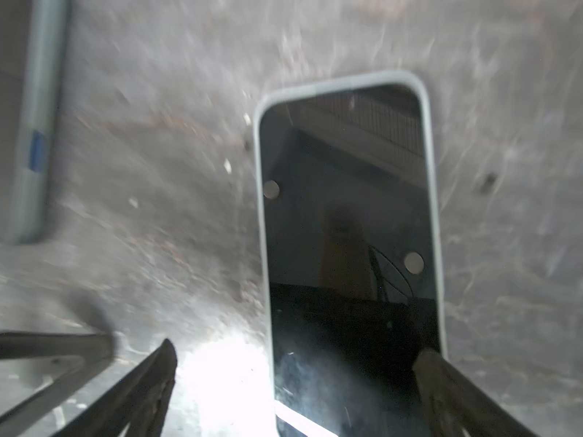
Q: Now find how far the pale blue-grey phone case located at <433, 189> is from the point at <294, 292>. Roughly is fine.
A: 79 mm
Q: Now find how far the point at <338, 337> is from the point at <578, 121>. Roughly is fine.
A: 133 mm
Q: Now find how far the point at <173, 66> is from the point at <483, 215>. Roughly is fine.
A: 170 mm
